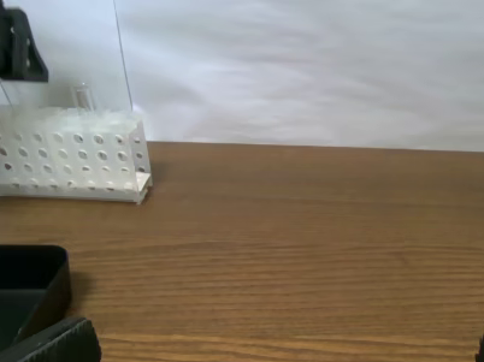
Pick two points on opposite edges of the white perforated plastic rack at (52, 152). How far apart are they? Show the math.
True span: about 10.1 cm
Opposite edges: (55, 196), (58, 108)
Span in pixels = sqrt((58 - 55)^2 + (196 - 108)^2) = 88 px
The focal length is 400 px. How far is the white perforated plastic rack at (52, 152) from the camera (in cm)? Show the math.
Distance from the camera = focal length * true span / span in pixels = 400 * 10.1 / 88 = 45.9 cm
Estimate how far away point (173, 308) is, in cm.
33.0
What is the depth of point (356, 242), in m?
0.418
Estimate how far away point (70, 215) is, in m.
0.439
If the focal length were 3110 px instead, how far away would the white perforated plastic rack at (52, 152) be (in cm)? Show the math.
Distance from the camera = focal length * true span / span in pixels = 3110 * 10.1 / 88 = 356.9 cm
